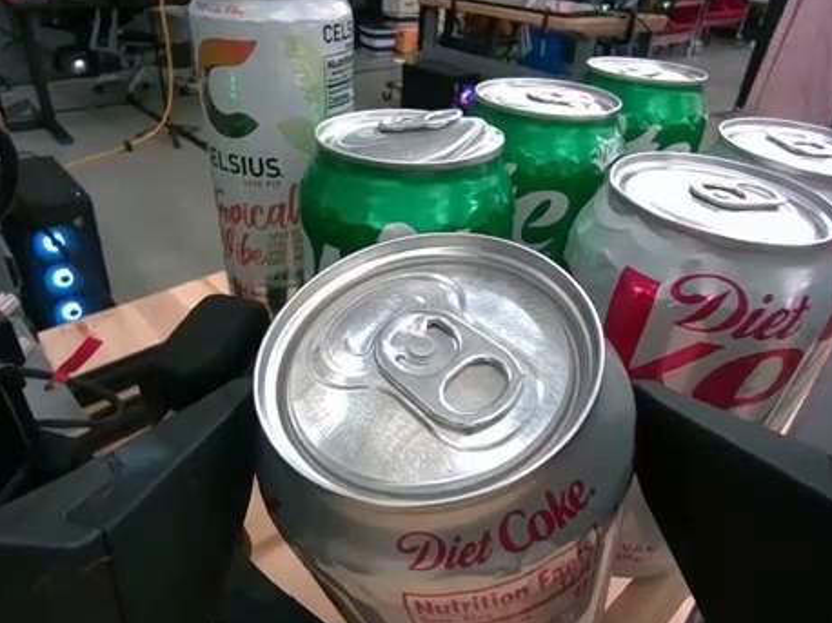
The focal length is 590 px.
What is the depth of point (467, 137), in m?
0.16
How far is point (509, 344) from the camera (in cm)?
9.7
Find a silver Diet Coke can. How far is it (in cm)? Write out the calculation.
Location: (442, 442)
Edge pixels: (258, 437), (631, 437)
Apparent size = 631 - 258 = 373 px
True size: about 5.8 cm
Distance = focal length * true size / apparent size = 590 * 5.8 / 373 = 9.2 cm
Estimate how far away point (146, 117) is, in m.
3.73
